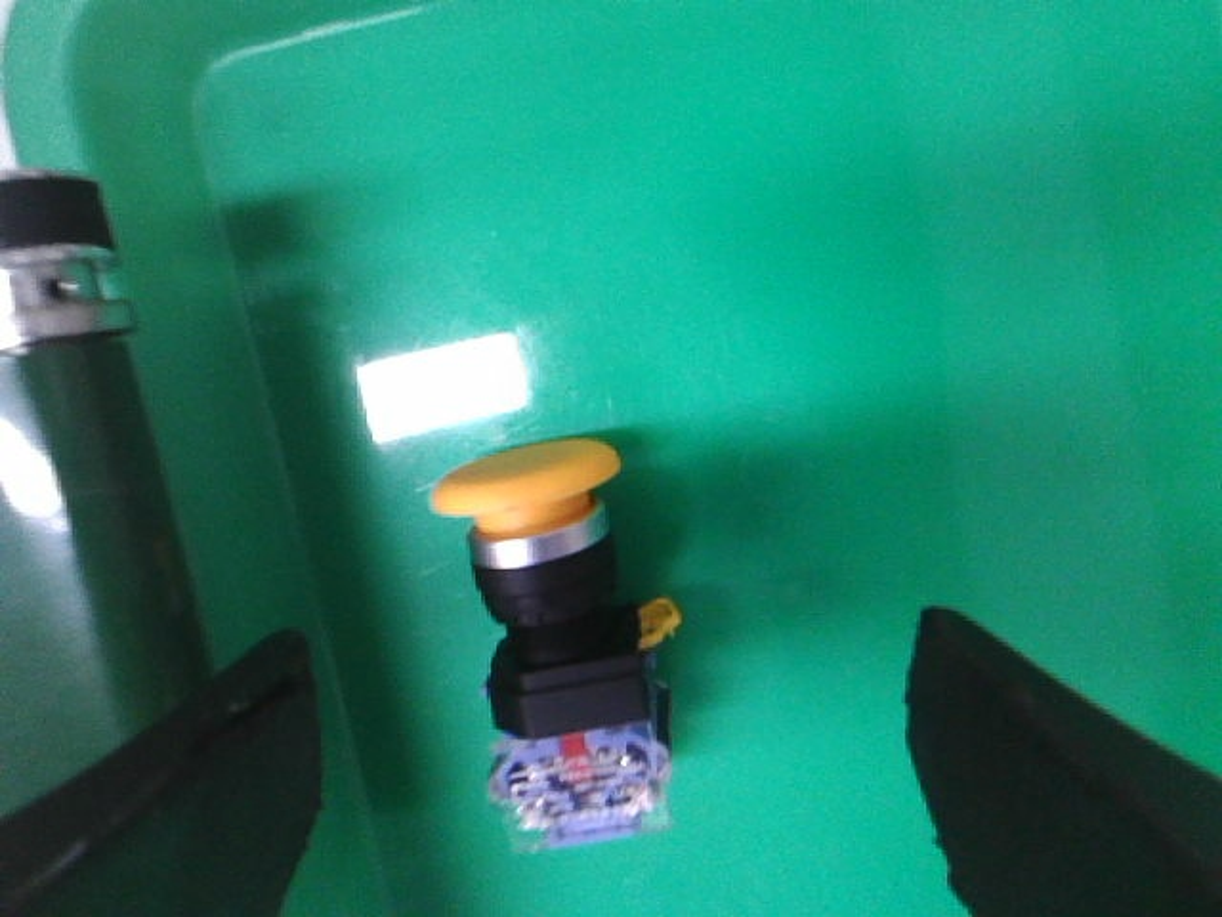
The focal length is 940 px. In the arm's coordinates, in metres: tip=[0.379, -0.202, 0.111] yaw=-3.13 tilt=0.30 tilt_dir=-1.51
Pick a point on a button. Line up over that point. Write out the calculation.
Button: pixel (550, 612)
Spot straight below the gripper: (630, 553)
Offset right in the picture ≈ -0.015 m
Offset up in the picture ≈ -0.006 m
Picture right, in the arm's axes = (cos(yaw), sin(yaw)) = (cos(-3.13), sin(-3.13)) = (-1.000, -0.012)
Picture up, in the arm's axes = (-sin(yaw), cos(yaw)) = (0.012, -1.000)
Move = offset right · picture right + offset up · picture up = -0.015 · (-1.000, -0.012) + (-0.006) · (0.012, -1.000) = (0.015, 0.006) m
Goal = tip + move = (0.379, -0.202) + (0.015, 0.006) = (0.394, -0.196) m
Length of the move = √(0.015² + 0.006²) = 0.016 m
Lined up before the move (within 0.02 m)? 0.016 < 0.02, so yes
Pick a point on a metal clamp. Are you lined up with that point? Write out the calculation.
Metal clamp: pixel (69, 302)
Spot straight below the gripper: (630, 553)
Offset right in the picture ≈ -0.085 m
Offset up in the picture ≈ 0.052 m
Picture right, in the arm's axes = (cos(yaw), sin(yaw)) = (cos(-3.13), sin(-3.13)) = (-1.000, -0.012)
Picture up, in the arm's axes = (-sin(yaw), cos(yaw)) = (0.012, -1.000)
Move = offset right · picture right + offset up · picture up = -0.085 · (-1.000, -0.012) + 0.052 · (0.012, -1.000) = (0.086, -0.051) m
Goal = tip + move = (0.379, -0.202) + (0.086, -0.051) = (0.465, -0.253) m
Length of the move = √(0.086² + (-0.051)²) = 0.100 m
Lined up (within 0.02 m)? 0.100 ≥ 0.02, so no
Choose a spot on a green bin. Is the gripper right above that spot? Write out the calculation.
Green bin: pixel (802, 287)
Spot straight below the gripper: (630, 553)
Offset right in the picture ≈ 0.039 m
Offset up in the picture ≈ 0.058 m
Picture right, in the arm's axes = (cos(yaw), sin(yaw)) = (cos(-3.13), sin(-3.13)) = (-1.000, -0.012)
Picture up, in the arm's axes = (-sin(yaw), cos(yaw)) = (0.012, -1.000)
Move = offset right · picture right + offset up · picture up = 0.039 · (-1.000, -0.012) + 0.058 · (0.012, -1.000) = (-0.038, -0.058) m
Goal = tip + move = (0.379, -0.202) + (-0.038, -0.058) = (0.341, -0.260) m
Length of the move = √((-0.038)² + (-0.058)²) = 0.069 m
Lined up (within 0.02 m)? 0.069 ≥ 0.02, so no
